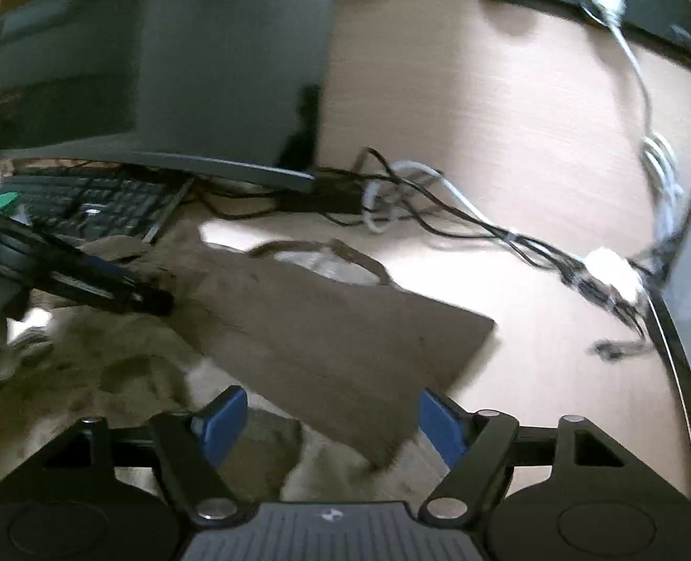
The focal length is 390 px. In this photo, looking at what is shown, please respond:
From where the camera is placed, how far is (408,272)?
386mm

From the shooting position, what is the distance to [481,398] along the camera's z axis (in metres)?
0.255

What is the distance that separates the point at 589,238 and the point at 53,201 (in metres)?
0.692

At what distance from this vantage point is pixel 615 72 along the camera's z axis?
313 millimetres

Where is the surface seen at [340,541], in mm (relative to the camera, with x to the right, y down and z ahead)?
(0, 36, 45)

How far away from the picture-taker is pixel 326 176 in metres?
0.498

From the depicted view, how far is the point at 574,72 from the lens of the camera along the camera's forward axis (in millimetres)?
338

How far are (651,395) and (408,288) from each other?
0.839 ft

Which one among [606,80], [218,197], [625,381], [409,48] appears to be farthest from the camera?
[218,197]

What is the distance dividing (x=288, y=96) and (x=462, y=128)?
0.772 ft

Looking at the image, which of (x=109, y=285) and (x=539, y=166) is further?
(x=539, y=166)

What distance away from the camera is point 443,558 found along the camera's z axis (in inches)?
1.64

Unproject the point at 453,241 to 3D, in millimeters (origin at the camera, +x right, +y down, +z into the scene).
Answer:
(128, -46, 447)

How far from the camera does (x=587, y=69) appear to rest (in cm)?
32.9

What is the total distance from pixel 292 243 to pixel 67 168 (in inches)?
15.44

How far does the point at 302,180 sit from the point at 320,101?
2.63 inches

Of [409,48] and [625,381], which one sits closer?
[625,381]

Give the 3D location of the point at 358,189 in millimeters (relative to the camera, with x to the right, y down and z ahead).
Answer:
(17, -112, 472)

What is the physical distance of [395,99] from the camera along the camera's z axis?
0.443m

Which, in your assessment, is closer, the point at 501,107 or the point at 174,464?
the point at 174,464

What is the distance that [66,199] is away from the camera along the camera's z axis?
40.4 cm

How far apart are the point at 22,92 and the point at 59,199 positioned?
0.261 m

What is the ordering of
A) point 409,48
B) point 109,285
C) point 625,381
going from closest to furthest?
1. point 109,285
2. point 625,381
3. point 409,48
